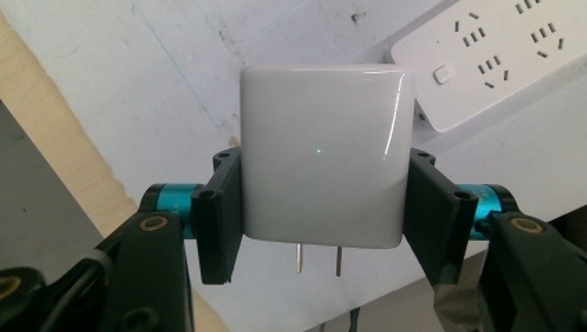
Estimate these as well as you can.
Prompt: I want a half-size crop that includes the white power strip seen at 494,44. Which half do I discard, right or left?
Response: Left

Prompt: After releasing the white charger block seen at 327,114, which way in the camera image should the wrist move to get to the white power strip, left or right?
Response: Right

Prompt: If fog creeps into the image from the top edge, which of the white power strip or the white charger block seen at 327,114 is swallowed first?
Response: The white power strip

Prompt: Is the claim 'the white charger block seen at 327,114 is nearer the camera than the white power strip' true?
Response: Yes

